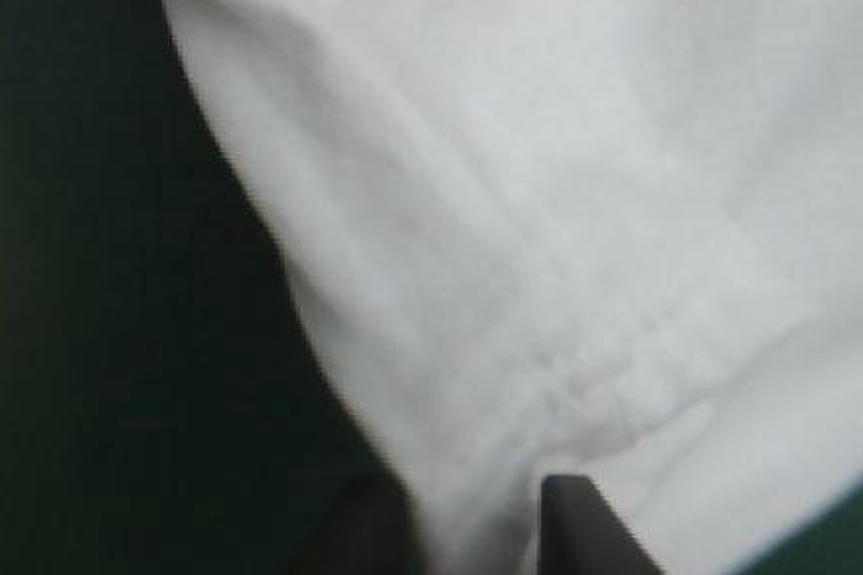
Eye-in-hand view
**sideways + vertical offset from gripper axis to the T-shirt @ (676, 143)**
right 3.5 centimeters, then up 3.5 centimeters

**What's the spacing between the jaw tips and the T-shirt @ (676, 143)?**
8.5 centimeters

